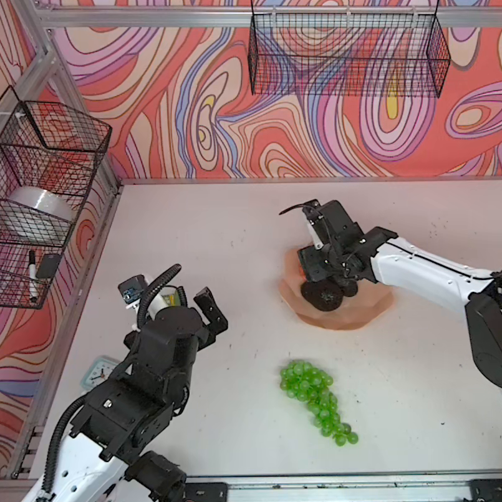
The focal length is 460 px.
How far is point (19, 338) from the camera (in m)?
0.858
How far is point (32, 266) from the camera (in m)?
0.744
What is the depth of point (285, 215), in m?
0.786
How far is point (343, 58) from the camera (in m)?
1.026
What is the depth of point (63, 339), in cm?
98.7
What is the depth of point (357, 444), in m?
0.810
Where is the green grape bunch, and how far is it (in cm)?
(302, 381), 83.5 cm
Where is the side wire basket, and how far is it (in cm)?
(1, 222), 72.5 cm
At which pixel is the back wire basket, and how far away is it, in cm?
(375, 43), 100.0 cm
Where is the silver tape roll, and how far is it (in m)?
(27, 213), 0.708 m
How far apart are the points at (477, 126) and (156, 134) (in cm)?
81.5
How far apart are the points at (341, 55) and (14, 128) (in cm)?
65.9
